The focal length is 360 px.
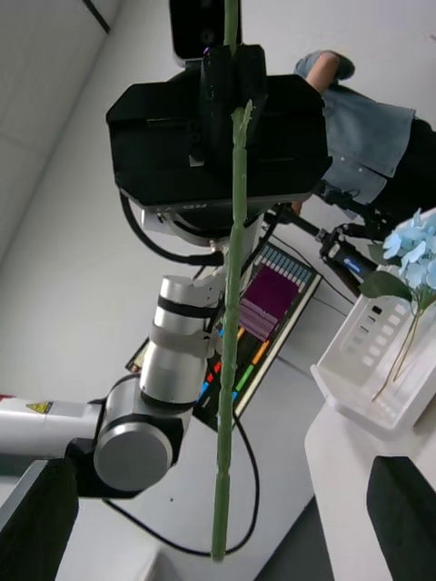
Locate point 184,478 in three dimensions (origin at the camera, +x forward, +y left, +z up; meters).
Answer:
(2.500, 0.201, -1.320)

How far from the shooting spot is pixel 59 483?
91 millimetres

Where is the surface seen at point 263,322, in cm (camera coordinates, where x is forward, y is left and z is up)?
(201.3, -28.3, -17.4)

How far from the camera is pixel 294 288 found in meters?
2.142

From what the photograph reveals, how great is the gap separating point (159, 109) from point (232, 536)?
115.97 inches

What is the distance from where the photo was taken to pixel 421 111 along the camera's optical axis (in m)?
2.129

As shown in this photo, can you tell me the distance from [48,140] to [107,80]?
1.884ft

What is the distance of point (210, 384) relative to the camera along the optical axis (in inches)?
76.10

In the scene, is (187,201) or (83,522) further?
(83,522)

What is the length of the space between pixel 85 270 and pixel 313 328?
154.4 centimetres

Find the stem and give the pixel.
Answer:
(229, 363)

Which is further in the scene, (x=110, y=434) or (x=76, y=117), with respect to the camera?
(x=76, y=117)

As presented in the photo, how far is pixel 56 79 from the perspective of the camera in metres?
2.254

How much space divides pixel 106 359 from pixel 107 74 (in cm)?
193.2

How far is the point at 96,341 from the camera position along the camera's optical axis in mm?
2388

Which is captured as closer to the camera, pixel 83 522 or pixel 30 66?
pixel 30 66

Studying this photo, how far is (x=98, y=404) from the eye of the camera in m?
0.420

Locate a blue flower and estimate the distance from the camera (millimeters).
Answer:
(413, 253), 539 millimeters

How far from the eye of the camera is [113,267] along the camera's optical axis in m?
2.391
